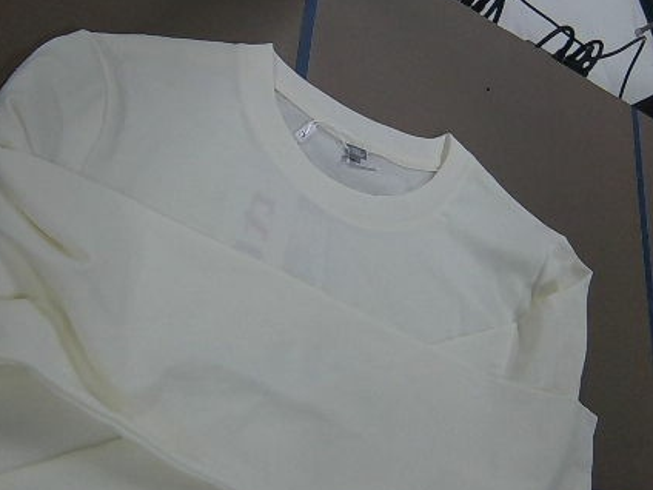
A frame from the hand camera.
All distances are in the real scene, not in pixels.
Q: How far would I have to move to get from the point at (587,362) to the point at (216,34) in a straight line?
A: 15.6 inches
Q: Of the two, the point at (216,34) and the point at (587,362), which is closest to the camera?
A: the point at (216,34)
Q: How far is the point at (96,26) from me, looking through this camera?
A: 16.8 inches
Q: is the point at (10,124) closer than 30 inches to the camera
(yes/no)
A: yes
